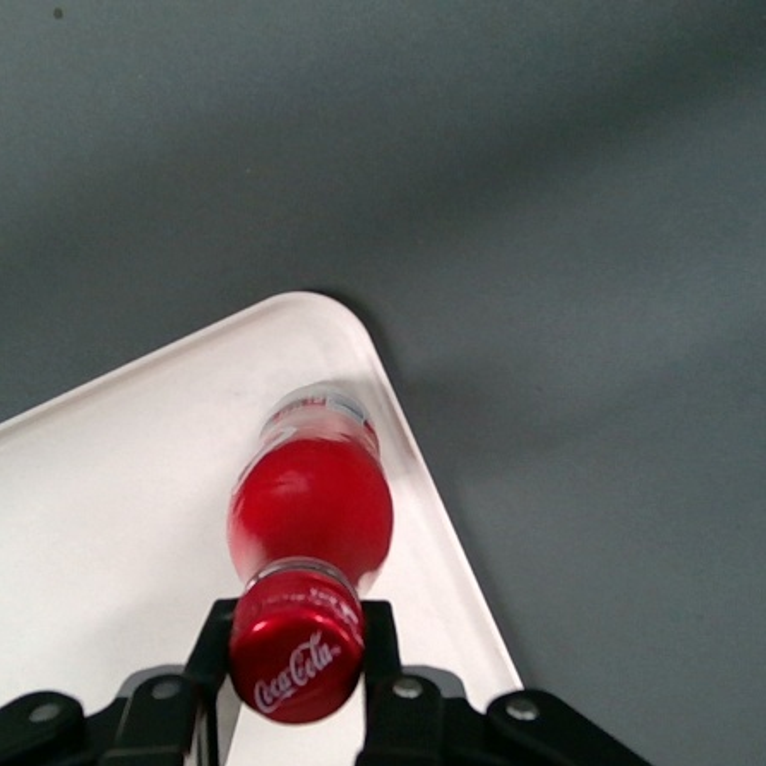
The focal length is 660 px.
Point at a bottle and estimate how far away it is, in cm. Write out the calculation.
Location: (311, 509)
Edge pixels: (230, 553), (386, 553)
Apparent span = 386 - 230 = 156 px
True span ~ 4.6 cm
Distance from the camera = focal length * true span / apparent span = 660 * 4.6 / 156 = 19.5 cm
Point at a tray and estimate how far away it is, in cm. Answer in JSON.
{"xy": [47, 556], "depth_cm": 32.2}
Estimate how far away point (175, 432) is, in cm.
31.2
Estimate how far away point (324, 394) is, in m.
0.284
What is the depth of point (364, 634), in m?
0.133
